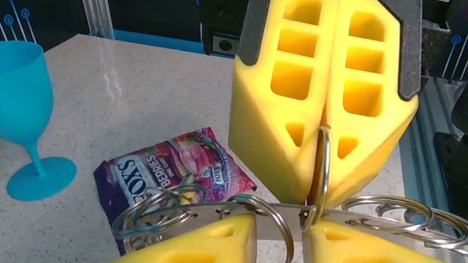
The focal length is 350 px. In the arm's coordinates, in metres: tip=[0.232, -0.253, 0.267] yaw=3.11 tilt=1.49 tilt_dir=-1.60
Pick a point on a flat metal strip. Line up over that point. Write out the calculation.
Flat metal strip: pixel (373, 223)
Going straight down, the gripper lands at: (280, 234)
Offset right in the picture: about 0.022 m
Offset up in the picture: about -0.002 m
Picture right, in the arm's axes = (cos(yaw), sin(yaw)) = (cos(3.11), sin(3.11)) = (-1.000, 0.032)
Picture up, in the arm's axes = (-sin(yaw), cos(yaw)) = (-0.032, -1.000)
Move = offset right * picture right + offset up * picture up = 0.022 * (-1.000, 0.032) + (-0.002) * (-0.032, -1.000) = (-0.022, 0.003) m
New position = tip + move = (0.232, -0.253) + (-0.022, 0.003) = (0.210, -0.250) m
Length of the move = sqrt((-0.022)^2 + 0.003^2) = 0.022 m
Lined up before moving (within 0.02 m)? 0.022 >= 0.02, so no
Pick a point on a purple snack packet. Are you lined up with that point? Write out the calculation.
Purple snack packet: pixel (172, 170)
Going straight down, the gripper lands at: (280, 234)
Offset right in the picture: about -0.120 m
Offset up in the picture: about 0.251 m
Picture right, in the arm's axes = (cos(yaw), sin(yaw)) = (cos(3.11), sin(3.11)) = (-1.000, 0.032)
Picture up, in the arm's axes = (-sin(yaw), cos(yaw)) = (-0.032, -1.000)
Move = offset right * picture right + offset up * picture up = -0.120 * (-1.000, 0.032) + 0.251 * (-0.032, -1.000) = (0.112, -0.255) m
New position = tip + move = (0.232, -0.253) + (0.112, -0.255) = (0.344, -0.508) m
Length of the move = sqrt(0.112^2 + (-0.255)^2) = 0.279 m
Lined up (within 0.02 m)? 0.279 >= 0.02, so no
